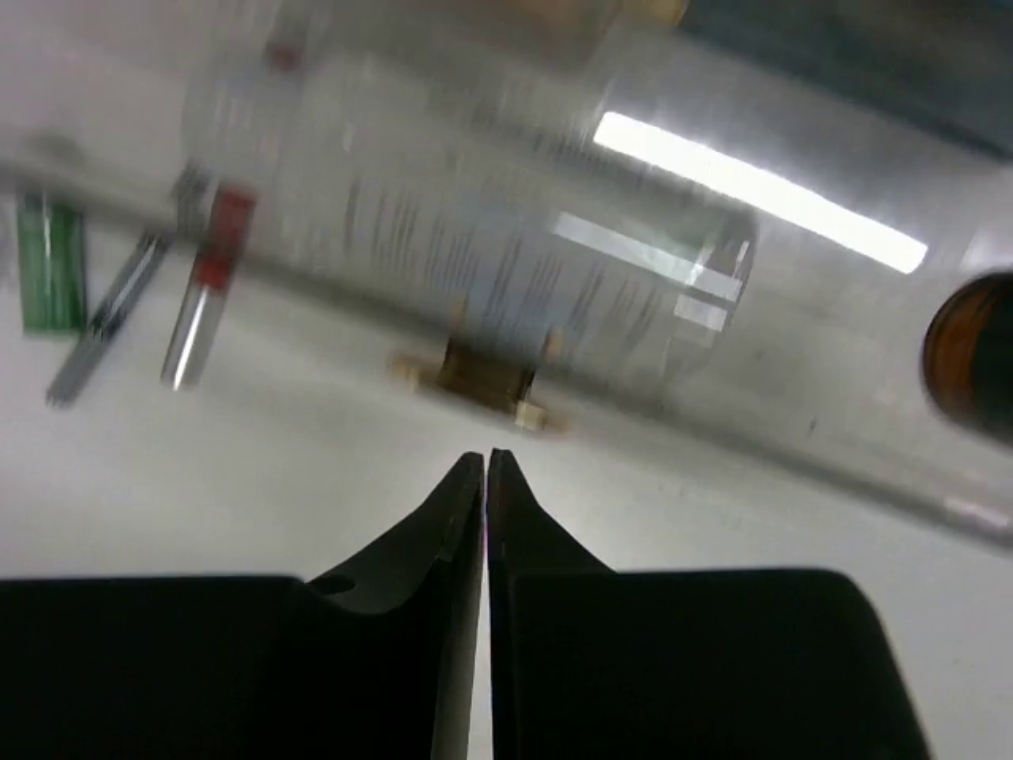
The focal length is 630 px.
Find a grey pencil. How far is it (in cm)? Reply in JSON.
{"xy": [111, 309], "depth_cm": 24.1}
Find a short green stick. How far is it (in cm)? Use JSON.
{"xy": [48, 262], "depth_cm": 22.8}
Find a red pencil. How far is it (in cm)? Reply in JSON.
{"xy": [203, 292], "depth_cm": 24.3}
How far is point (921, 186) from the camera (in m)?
0.238
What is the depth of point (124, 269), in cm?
24.1
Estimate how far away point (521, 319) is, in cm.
24.5
